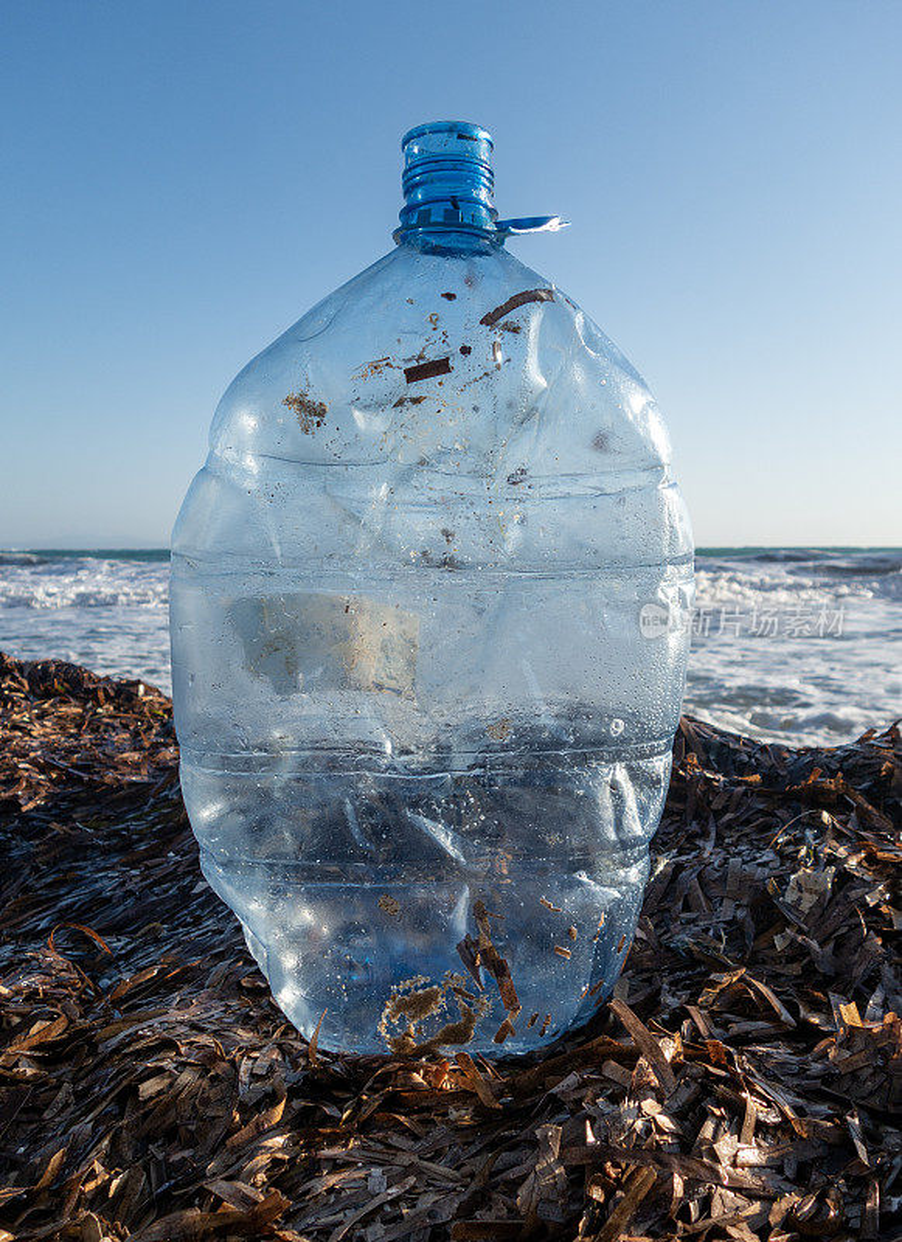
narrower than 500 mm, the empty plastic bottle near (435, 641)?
Yes
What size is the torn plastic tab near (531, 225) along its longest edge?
29 mm
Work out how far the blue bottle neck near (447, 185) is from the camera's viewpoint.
458 mm
